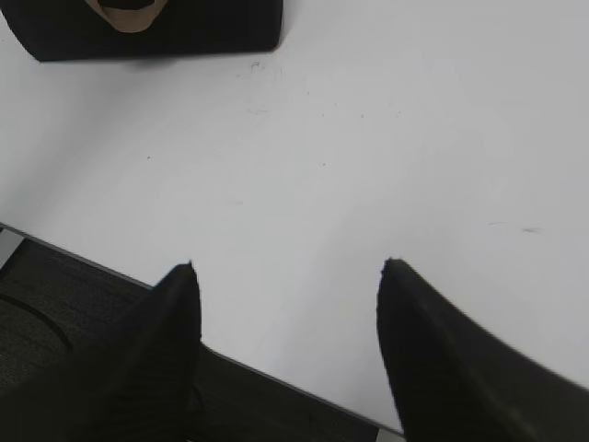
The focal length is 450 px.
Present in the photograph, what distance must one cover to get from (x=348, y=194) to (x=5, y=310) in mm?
1119

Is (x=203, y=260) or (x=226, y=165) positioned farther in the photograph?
(x=226, y=165)

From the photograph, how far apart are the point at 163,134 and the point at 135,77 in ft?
0.246

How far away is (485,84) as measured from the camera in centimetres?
43.5

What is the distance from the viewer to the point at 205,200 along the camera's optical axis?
14.27 inches

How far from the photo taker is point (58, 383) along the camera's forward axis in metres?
0.069

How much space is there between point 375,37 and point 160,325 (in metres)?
0.436

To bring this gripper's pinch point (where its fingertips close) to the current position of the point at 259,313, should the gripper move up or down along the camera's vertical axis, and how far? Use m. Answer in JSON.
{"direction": "down", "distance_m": 0.052}

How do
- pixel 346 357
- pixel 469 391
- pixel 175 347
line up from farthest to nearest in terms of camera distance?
pixel 346 357
pixel 175 347
pixel 469 391

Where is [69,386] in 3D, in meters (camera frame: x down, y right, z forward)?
(0.027, -0.034, 0.068)

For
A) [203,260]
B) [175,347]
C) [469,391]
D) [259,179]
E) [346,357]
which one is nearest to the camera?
[469,391]

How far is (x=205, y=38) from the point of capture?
1.392 ft

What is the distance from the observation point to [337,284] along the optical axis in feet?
1.085

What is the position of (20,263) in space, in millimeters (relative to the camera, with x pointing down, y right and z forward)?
(155, -719, 1188)

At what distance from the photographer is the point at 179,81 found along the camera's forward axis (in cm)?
42.5

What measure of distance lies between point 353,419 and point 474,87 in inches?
12.44

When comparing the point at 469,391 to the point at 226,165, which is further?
the point at 226,165

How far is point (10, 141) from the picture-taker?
38.7 cm

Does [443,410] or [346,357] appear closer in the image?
[443,410]

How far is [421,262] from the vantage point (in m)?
0.341

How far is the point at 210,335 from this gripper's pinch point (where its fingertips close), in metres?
0.208

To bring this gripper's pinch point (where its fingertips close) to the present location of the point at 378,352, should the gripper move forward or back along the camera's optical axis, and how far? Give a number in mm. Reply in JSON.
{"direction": "forward", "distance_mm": 187}

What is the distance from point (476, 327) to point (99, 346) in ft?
0.229

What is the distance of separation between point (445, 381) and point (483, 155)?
35.1 cm

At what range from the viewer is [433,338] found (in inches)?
3.33

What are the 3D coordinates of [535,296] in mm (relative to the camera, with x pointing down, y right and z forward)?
(67, 174, 332)

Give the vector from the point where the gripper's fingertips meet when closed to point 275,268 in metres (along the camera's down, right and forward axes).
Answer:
(0.022, -0.014, 0.214)
